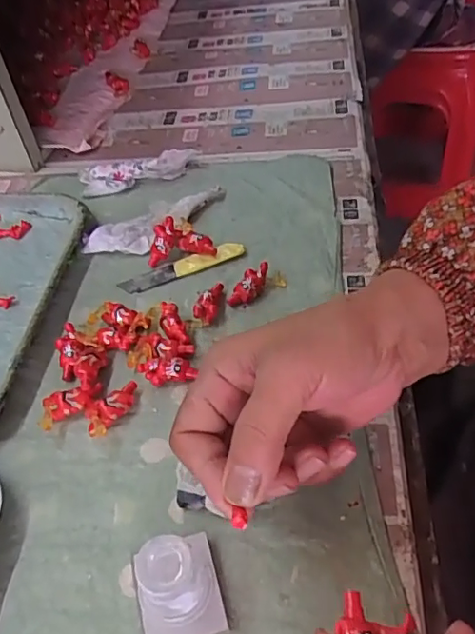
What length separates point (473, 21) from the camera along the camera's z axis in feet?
3.77

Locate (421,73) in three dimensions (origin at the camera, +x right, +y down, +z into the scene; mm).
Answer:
(388, -514, 1172)

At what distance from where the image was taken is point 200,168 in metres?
0.54

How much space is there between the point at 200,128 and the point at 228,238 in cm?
19.3

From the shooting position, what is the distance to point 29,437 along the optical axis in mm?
359

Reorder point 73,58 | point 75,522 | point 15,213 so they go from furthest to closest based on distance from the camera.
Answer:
point 73,58
point 15,213
point 75,522

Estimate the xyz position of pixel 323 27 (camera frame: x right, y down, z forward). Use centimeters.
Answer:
(11.0, -37.3, 71.2)

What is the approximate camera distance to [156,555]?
0.845 feet

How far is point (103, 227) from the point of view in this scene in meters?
0.48

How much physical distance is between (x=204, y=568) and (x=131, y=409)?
0.399 feet

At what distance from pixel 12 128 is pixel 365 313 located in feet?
1.44

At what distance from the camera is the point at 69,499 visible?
1.072ft

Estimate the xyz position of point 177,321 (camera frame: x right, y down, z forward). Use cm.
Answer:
(-4.4, 0.3, 39.5)

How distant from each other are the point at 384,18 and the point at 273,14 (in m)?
0.42

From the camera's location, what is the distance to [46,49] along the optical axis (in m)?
0.73

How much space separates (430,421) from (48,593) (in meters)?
0.30

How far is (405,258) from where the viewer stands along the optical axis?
0.978ft

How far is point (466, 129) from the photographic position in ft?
4.67

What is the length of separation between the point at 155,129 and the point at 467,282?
421 millimetres

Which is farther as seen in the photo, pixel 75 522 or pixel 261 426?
pixel 75 522

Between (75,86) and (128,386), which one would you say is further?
(75,86)

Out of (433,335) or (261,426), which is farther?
(433,335)

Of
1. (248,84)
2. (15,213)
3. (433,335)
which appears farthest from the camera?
(248,84)
